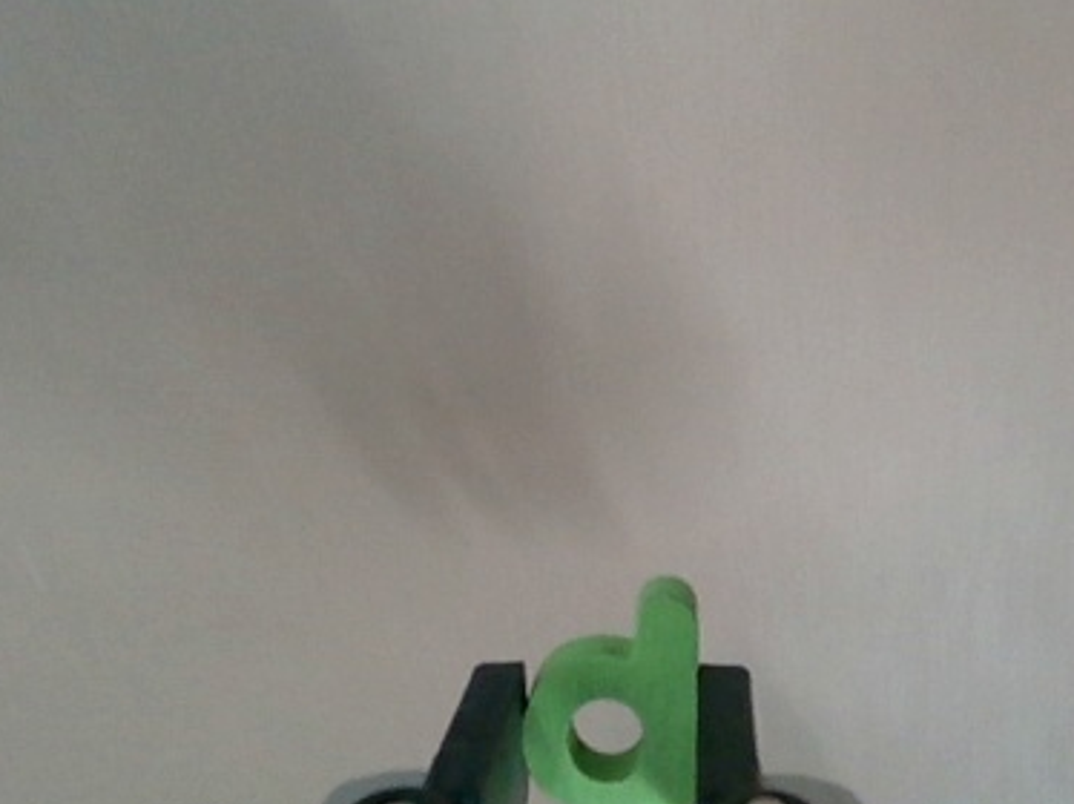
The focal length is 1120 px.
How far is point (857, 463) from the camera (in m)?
0.222
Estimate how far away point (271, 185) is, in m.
0.211
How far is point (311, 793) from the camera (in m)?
0.227
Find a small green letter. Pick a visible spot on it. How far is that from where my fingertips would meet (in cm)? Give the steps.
Where the fingertips would meet: pixel (608, 772), depth ≈ 16.4 cm
Small green letter: pixel (647, 670), depth ≈ 15.3 cm
Ahead = object depth - fingertip depth = 15.3 - 16.4 = -1.1 cm
Right of the fingertips ≈ 0.6 cm
Down from the fingertips ≈ -1.8 cm
Total distance = √(ahead² + right² + down²) = √((-1.1)² + 0.6² + (-1.8)²) = 2.2 cm
